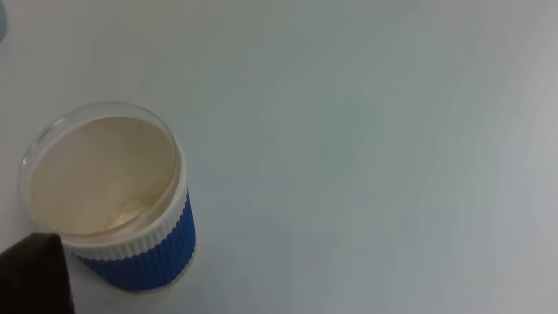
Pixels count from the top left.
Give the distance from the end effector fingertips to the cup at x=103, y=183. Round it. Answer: 21 cm
